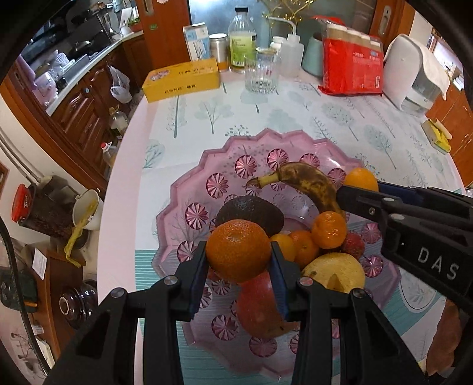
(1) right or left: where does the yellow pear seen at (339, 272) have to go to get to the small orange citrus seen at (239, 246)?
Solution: left
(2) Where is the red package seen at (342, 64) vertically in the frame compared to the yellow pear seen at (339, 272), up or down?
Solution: up
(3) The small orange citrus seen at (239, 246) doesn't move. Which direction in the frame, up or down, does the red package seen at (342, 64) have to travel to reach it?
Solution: down
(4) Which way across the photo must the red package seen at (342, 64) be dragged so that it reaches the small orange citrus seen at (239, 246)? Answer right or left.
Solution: left
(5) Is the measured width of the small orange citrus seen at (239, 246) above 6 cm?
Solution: no
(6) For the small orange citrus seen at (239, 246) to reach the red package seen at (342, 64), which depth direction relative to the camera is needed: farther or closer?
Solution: farther
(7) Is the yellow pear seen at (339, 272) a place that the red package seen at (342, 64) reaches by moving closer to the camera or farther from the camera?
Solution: closer
